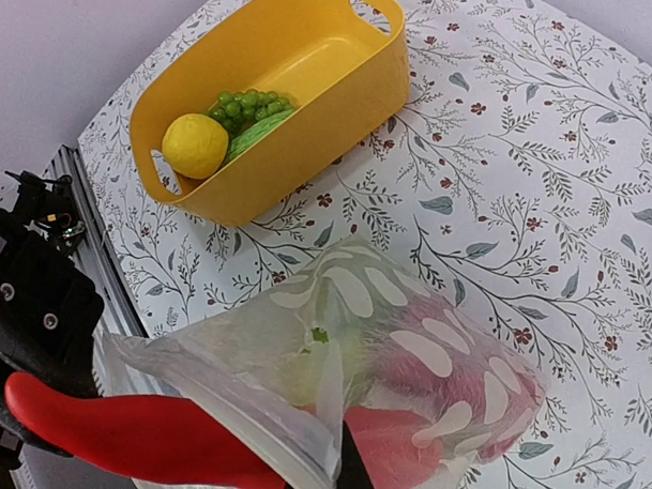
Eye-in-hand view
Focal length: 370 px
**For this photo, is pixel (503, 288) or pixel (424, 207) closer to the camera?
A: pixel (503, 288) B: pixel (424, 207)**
A

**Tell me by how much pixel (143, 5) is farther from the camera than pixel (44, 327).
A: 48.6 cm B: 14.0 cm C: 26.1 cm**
A

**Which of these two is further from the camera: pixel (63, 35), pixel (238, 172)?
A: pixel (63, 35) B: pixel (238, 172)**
A

